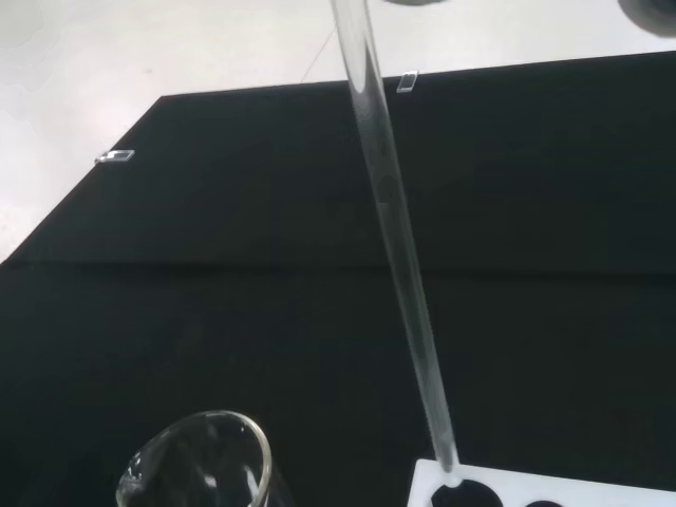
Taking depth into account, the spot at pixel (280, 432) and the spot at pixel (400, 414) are 0.078 m apart.
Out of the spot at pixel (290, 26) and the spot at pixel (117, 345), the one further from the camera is the spot at pixel (290, 26).
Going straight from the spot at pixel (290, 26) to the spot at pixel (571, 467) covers 3.009 m.
